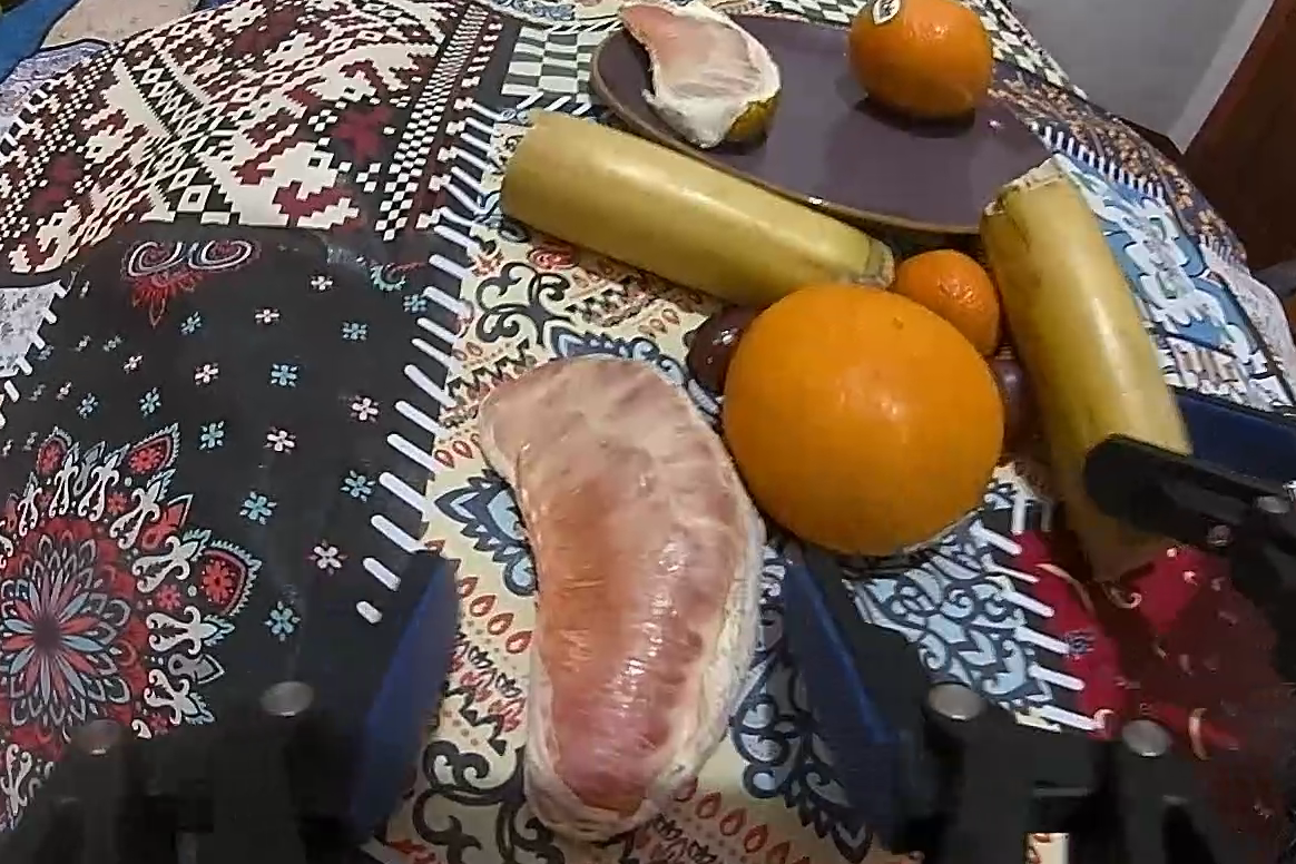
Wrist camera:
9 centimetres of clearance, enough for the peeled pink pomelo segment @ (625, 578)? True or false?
True
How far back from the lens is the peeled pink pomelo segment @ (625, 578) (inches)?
4.4 inches
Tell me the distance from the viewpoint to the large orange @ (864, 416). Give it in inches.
4.8 inches
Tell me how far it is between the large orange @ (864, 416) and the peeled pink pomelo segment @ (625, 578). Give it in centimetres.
5.2 centimetres
